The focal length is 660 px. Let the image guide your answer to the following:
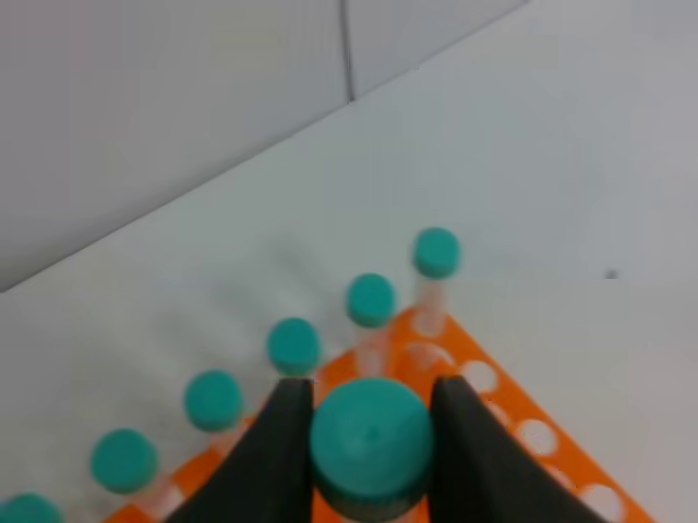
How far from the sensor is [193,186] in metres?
0.456

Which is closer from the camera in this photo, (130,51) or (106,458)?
(106,458)

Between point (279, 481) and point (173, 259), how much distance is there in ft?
1.152

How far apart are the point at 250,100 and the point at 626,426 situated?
297mm

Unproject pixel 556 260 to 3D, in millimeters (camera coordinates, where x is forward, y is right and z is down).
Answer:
(411, 125, -3)

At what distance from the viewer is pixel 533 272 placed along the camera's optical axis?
1.331ft

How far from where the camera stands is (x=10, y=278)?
16.38 inches

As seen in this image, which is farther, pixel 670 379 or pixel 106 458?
pixel 670 379

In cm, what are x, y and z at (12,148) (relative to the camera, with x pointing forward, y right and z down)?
(35.5, -18.2, -6.2)

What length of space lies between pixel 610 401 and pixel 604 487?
0.213 ft

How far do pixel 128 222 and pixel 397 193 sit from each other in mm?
181

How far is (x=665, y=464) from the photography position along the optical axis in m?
0.339

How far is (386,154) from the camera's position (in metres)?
0.463

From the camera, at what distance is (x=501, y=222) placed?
0.428 metres

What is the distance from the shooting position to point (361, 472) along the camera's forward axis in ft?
0.329

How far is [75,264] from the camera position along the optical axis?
41.4 centimetres

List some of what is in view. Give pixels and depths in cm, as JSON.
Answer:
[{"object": "test tube", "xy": [369, 437], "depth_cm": 10.4}]

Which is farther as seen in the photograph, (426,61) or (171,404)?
(426,61)
